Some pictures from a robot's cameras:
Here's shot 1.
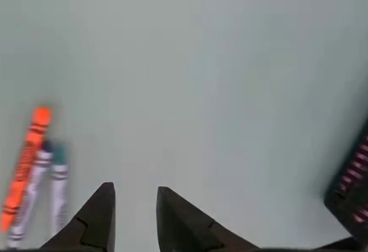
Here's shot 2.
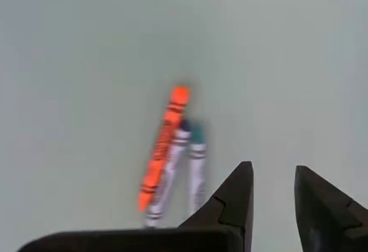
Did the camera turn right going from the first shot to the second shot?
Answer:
no
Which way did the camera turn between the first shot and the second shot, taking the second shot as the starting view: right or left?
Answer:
right
